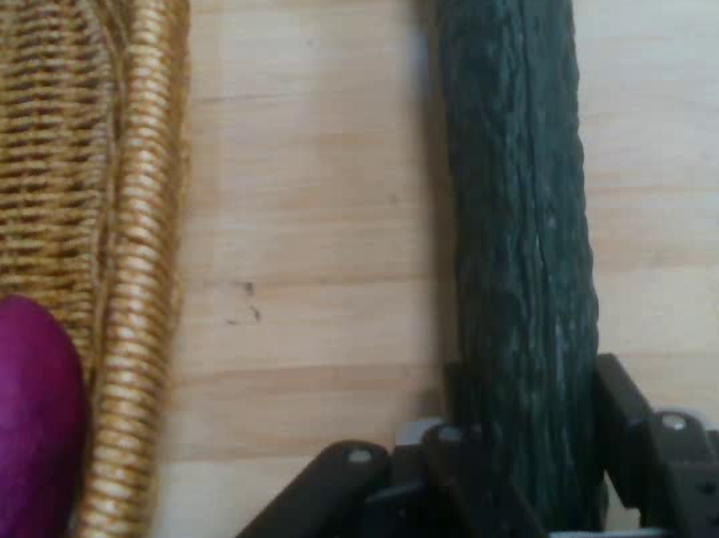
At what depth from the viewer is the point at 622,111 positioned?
0.21 metres

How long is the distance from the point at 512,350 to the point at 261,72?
0.11 meters

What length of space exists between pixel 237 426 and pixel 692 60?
149mm

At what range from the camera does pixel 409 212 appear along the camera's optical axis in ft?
0.68

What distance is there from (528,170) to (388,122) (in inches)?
2.20

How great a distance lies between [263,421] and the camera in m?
0.20

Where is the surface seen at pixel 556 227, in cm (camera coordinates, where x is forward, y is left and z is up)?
(16.8, -4.1, 0.9)

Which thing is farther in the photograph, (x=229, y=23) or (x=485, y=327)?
(x=229, y=23)

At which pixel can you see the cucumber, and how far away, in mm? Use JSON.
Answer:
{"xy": [519, 220], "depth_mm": 168}

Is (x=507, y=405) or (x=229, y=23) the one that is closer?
(x=507, y=405)

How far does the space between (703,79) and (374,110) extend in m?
0.09

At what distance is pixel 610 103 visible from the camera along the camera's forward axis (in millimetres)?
209

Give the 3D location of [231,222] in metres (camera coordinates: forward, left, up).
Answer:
(0.213, 0.033, 0.012)

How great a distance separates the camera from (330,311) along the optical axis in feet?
0.66

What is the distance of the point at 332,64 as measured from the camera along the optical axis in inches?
8.73

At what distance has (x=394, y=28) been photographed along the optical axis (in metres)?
0.22

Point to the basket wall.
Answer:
(136, 287)

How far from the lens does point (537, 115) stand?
0.570 feet
